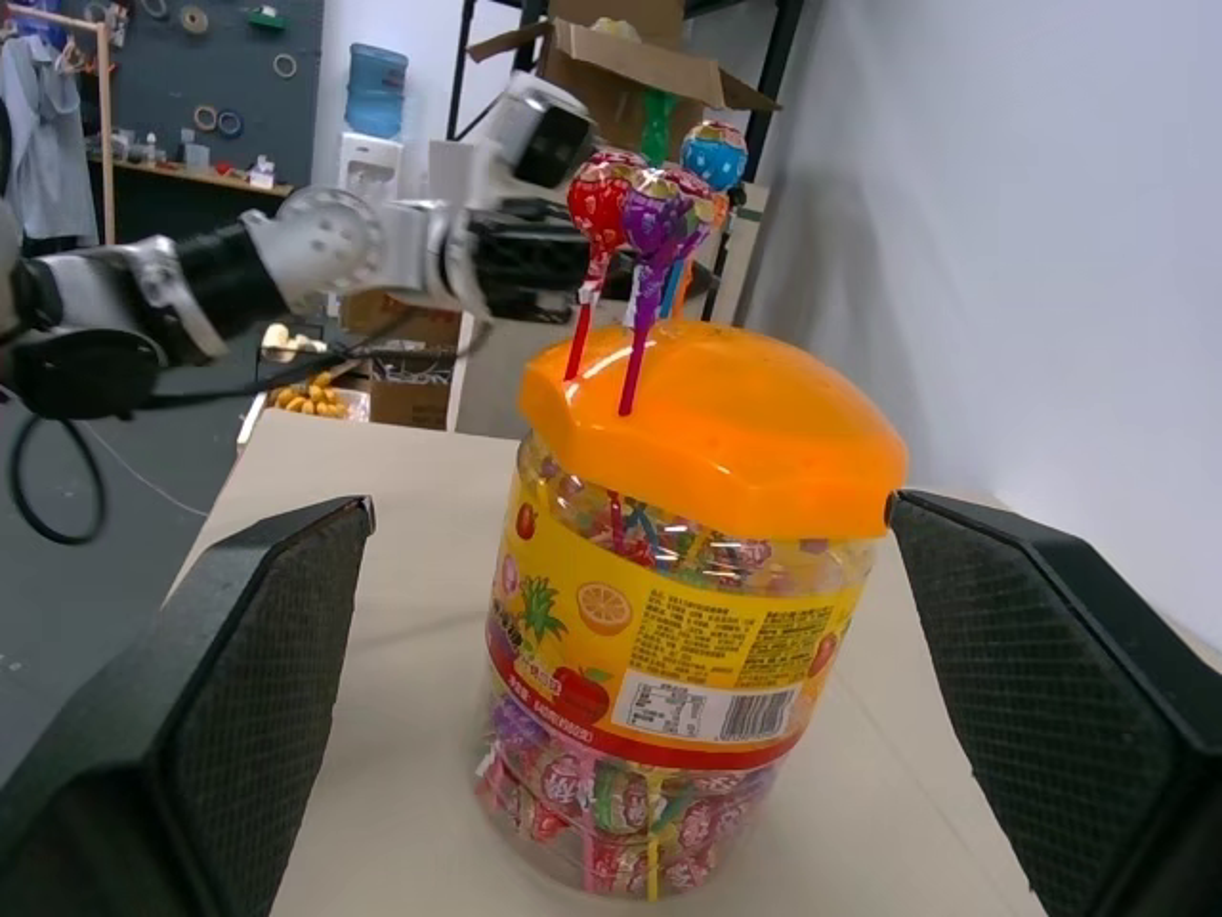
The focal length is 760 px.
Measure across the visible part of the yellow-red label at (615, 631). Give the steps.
Real size ≈ 12.6 cm
Endpoints: (493, 592), (817, 697)
Size in pixels = √((817 − 493)² + (697 − 592)²) = 341 px
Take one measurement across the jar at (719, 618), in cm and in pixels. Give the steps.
Real size ≈ 12.9 cm
Endpoints: (494, 584), (843, 638)
Size in pixels = √((843 − 494)² + (638 − 584)²) = 353 px
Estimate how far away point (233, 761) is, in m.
0.062
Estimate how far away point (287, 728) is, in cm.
7.2
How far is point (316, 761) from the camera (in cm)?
7.9
